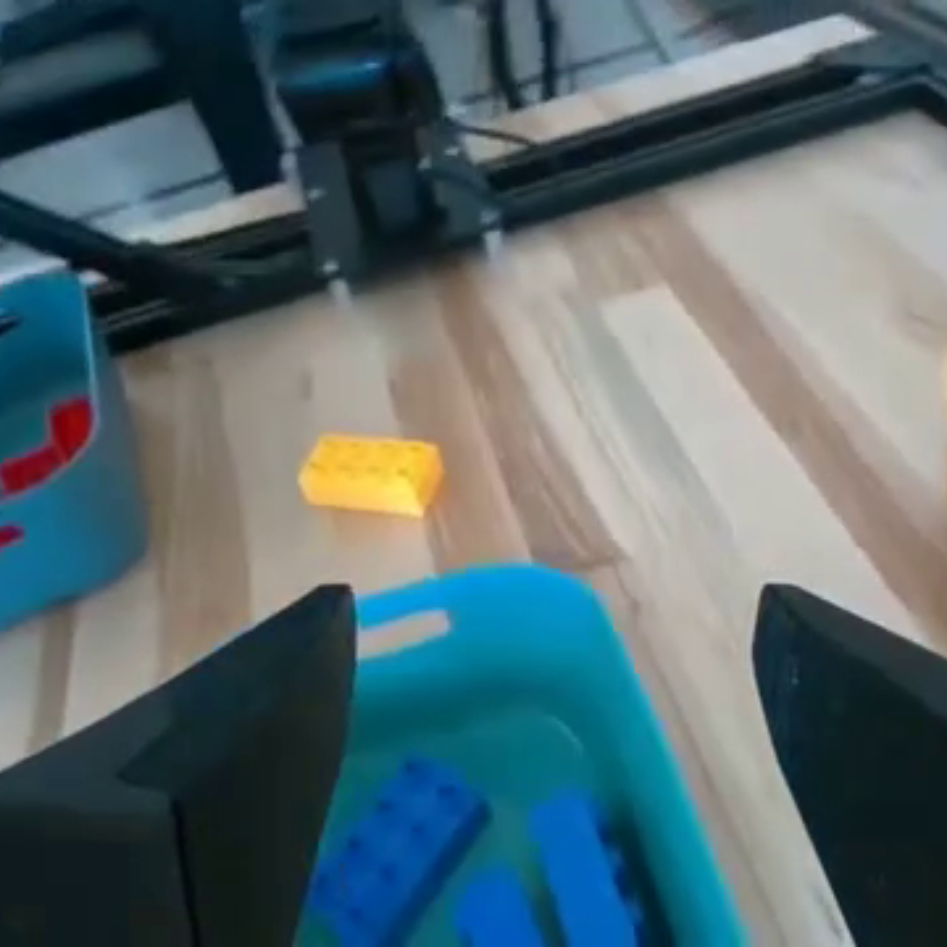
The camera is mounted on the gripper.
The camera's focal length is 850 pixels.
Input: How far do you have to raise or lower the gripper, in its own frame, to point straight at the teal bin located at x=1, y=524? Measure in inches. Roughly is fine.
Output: For the arm to point straight at the teal bin located at x=1, y=524, its up/down shift in the end effector's frame is 4 inches down.
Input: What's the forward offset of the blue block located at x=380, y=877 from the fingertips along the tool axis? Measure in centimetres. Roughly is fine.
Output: Approx. 12 centimetres.
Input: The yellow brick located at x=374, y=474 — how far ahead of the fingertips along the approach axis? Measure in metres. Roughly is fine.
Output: 0.29 metres in the pointing direction.
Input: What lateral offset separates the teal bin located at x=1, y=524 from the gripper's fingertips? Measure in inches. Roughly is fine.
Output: Approximately 9 inches to the left.
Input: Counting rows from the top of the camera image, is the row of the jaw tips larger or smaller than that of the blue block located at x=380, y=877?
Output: The row number is smaller for the jaw tips.
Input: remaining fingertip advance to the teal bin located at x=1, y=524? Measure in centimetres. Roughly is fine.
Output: Estimated 24 centimetres.
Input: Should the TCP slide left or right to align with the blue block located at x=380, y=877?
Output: I'm going with left.
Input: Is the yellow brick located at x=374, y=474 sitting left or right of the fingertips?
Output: Left, judging by the image.
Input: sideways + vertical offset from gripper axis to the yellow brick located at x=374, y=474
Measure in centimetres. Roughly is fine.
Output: Move 6 centimetres to the left and 9 centimetres down.
